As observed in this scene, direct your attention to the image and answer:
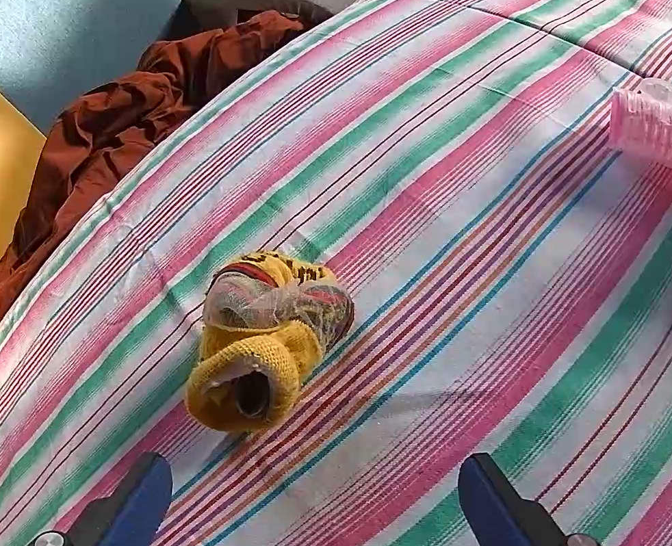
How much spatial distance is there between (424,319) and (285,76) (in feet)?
0.782

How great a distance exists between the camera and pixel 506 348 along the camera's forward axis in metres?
0.156

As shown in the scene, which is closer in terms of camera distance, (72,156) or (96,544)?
(96,544)

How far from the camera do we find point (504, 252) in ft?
0.586

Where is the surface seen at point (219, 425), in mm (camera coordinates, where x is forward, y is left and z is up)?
(165, 49, -64)

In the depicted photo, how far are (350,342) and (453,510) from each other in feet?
0.272

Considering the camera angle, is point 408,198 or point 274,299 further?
point 408,198

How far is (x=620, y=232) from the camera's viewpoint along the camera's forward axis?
16.3 centimetres

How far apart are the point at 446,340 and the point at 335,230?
0.082m

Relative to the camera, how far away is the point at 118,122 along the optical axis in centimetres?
44.2

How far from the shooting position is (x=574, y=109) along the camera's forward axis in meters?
0.209

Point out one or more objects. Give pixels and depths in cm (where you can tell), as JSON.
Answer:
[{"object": "striped bedsheet", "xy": [460, 300], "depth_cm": 17.4}, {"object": "hair roller", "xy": [665, 128]}]

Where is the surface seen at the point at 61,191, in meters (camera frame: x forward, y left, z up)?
(0.389, 0.300, 0.103)

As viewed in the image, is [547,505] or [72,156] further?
[72,156]

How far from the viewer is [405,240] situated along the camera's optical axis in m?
0.198

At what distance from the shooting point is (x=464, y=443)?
14.2 centimetres

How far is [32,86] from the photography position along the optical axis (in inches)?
22.54

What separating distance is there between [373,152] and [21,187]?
0.753 m
